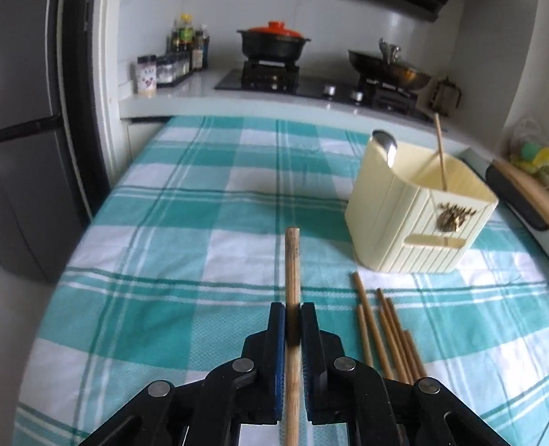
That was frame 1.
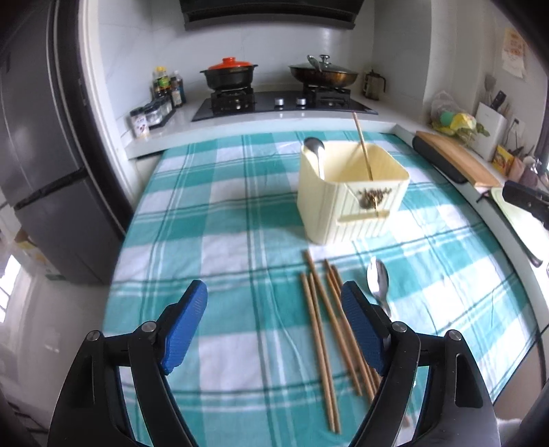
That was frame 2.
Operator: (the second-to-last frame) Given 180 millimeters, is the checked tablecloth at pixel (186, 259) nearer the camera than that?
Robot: No.
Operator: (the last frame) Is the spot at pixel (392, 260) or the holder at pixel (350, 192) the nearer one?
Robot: holder at pixel (350, 192)
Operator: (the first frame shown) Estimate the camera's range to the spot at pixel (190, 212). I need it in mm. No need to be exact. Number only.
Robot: 359
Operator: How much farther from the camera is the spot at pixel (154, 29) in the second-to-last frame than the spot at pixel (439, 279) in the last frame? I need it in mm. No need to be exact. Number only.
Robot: 399
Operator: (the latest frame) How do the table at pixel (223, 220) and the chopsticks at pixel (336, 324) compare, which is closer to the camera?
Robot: chopsticks
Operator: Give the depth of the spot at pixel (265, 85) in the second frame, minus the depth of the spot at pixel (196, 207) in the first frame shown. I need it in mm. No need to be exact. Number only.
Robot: 631
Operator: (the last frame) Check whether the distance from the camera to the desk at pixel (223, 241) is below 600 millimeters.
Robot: Yes.
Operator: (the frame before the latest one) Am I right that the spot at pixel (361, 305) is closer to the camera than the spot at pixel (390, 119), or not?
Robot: Yes.
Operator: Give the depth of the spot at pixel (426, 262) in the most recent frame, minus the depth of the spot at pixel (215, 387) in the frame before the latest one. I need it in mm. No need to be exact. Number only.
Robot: 246
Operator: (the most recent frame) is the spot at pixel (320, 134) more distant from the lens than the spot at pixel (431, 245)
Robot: Yes.
